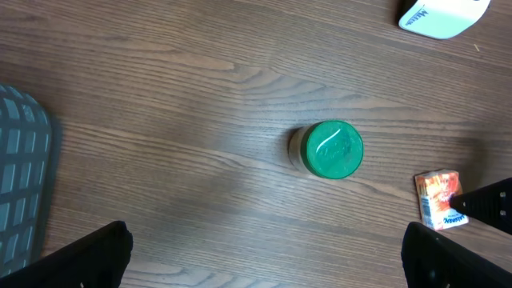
Q: Looking from the camera, on which side of the jar would you fail to find the orange packet @ column 438, row 183, left or right?
A: left
Q: If the robot grabbed the orange packet @ column 438, row 183 when it meant to grab the jar, did it err to the right or left?
A: right
